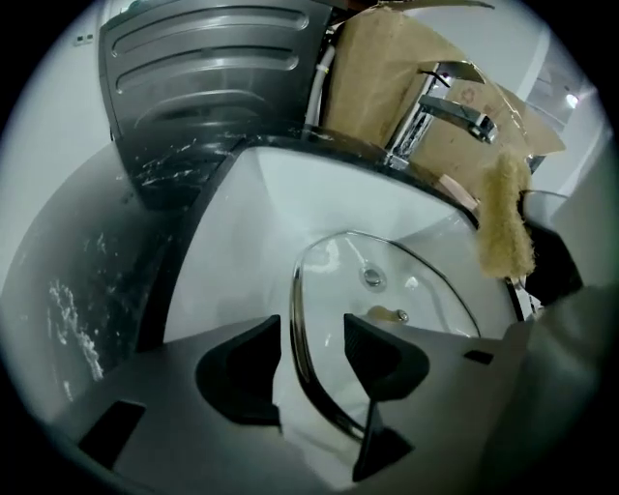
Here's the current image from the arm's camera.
Relative to the camera, the spot at (289, 150) sits at a depth of 155 mm.
The distance from the camera to the spot at (428, 169) is 267 mm.
The distance from the camera to the spot at (231, 160) comes out to 101 mm.
